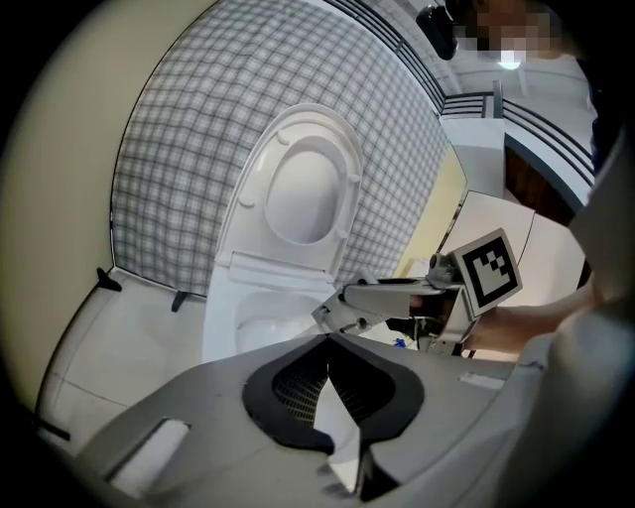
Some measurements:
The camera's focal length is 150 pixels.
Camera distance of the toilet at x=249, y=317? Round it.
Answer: 14 inches.
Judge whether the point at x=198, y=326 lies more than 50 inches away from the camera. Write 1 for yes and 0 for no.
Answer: 0
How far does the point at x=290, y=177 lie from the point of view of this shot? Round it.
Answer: Estimated at 16 inches.
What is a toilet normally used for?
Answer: It is used for disposing of human waste by flushing it away.
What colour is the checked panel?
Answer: The checked panel is grey and white.
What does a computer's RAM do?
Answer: RAM temporarily holds the data and programs that the computer is currently using.
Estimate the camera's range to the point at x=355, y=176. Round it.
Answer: The depth is 17 inches.
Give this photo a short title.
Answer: Gripper in a bathroom
